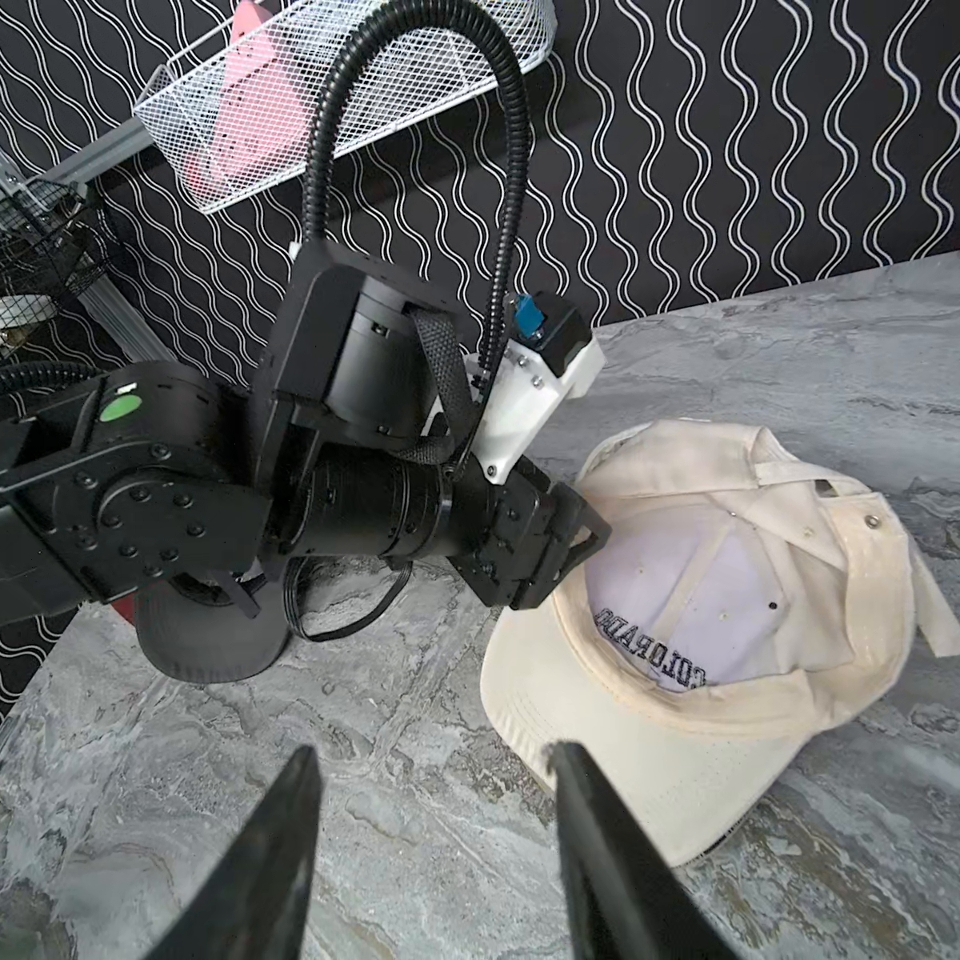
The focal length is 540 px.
Robot, how far forward along the approach axis is the brim from your fingertips? 145mm
Which side of the fingers is the little buckle on, and how far over? right: 217mm
The brim sits on which side of the fingers, left or right? right
How far should I advance the hand so its fingertips are level with the little buckle? 210mm
